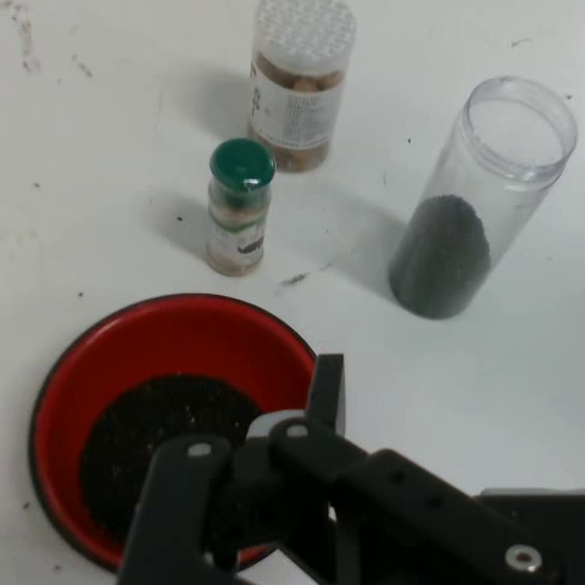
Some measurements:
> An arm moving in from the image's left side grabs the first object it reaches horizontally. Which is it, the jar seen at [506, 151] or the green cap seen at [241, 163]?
the green cap
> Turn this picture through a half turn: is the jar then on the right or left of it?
left
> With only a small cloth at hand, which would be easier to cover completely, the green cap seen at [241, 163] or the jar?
the green cap
